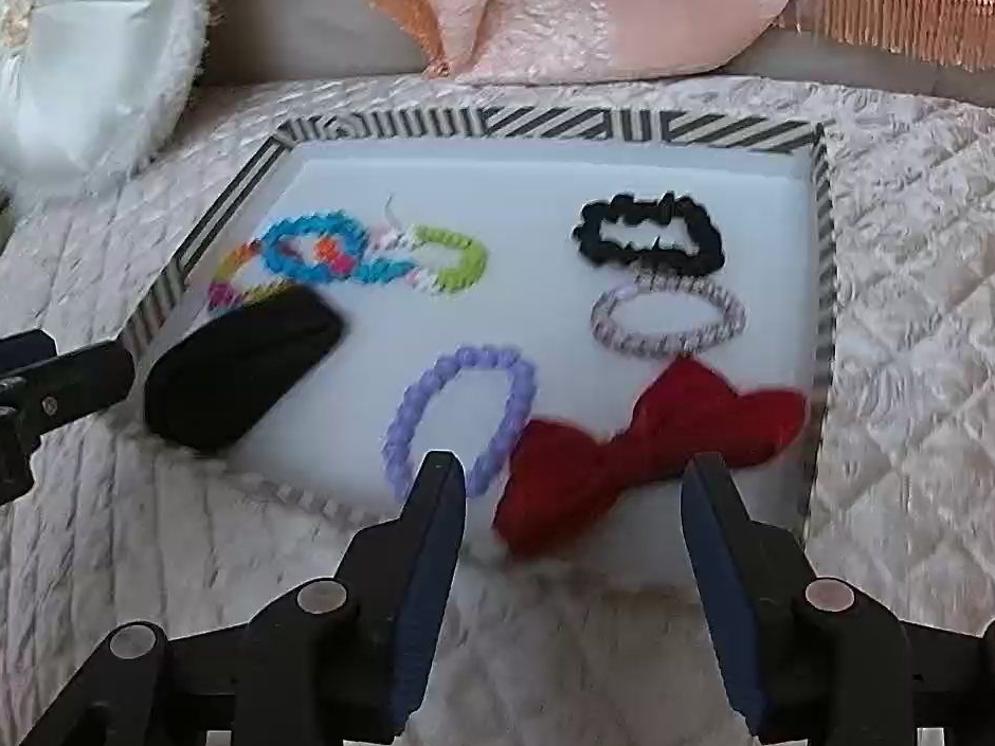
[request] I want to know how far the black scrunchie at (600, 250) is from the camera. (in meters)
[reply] 0.301
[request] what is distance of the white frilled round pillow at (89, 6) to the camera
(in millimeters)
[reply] 383
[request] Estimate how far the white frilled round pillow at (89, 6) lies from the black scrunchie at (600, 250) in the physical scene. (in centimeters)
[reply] 46.1
